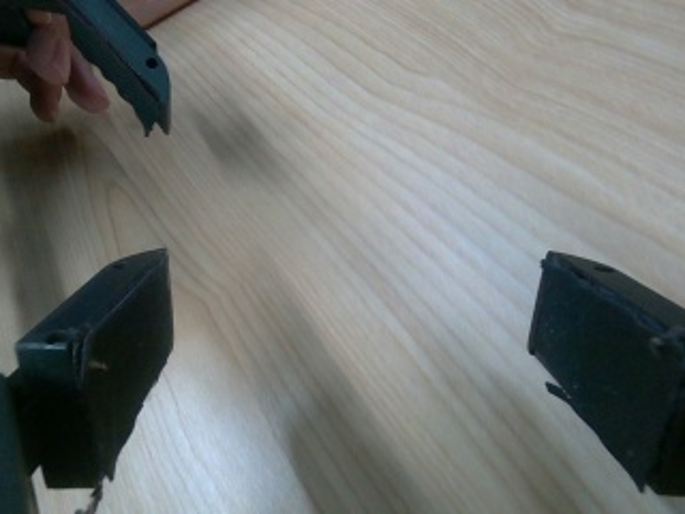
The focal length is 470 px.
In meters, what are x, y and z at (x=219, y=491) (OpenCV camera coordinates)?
(-0.032, 0.061, 0.117)

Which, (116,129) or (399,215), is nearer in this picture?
(399,215)

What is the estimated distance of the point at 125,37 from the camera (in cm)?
12.1

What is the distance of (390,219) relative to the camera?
154mm

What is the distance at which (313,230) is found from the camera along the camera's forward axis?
15.7cm

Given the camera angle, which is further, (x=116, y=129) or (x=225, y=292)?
(x=116, y=129)

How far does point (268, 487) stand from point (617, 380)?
0.083 m

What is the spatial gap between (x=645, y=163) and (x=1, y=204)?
251 millimetres

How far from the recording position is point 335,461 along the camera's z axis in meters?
0.117

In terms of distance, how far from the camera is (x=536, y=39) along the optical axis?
0.188 m

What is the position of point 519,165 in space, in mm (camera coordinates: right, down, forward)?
(57, -30, 156)

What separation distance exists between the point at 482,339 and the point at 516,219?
41mm

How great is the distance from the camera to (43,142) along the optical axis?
216 mm

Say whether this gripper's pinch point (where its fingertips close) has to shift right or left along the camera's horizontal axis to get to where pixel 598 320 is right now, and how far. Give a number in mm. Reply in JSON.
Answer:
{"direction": "right", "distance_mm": 42}

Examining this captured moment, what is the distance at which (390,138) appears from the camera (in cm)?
17.4

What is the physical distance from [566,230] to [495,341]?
0.041 metres

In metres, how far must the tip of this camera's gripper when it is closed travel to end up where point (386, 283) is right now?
0.032

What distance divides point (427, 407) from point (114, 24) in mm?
131

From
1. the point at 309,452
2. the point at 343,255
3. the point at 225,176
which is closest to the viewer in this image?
the point at 309,452

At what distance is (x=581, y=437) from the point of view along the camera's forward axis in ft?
0.364

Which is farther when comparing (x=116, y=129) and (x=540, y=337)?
(x=116, y=129)

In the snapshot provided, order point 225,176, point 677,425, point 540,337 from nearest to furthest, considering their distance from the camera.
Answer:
point 677,425 < point 540,337 < point 225,176

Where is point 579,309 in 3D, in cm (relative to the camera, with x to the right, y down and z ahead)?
(4.1, 0.9, 8.3)

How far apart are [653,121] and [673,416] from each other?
125 millimetres

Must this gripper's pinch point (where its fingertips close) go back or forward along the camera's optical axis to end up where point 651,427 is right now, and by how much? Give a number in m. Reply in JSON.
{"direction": "back", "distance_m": 0.045}

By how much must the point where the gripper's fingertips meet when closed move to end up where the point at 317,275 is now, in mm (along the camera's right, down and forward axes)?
(-8, -1, 35)

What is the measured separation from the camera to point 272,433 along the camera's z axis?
4.85 inches
